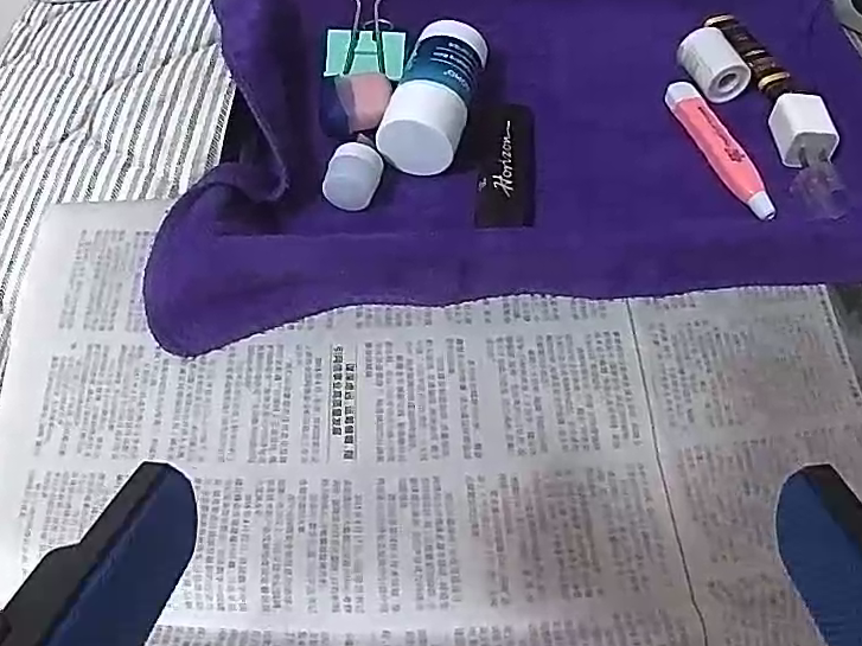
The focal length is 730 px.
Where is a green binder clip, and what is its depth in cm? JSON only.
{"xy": [366, 48], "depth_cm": 36.1}
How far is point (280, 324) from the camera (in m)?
0.289
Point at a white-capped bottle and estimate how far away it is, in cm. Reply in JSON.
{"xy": [431, 97], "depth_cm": 31.4}
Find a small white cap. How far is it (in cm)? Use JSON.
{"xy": [352, 176], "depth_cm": 30.6}
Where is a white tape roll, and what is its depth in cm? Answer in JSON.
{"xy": [708, 57], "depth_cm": 36.0}
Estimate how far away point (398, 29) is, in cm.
39.7
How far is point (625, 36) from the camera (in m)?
0.404
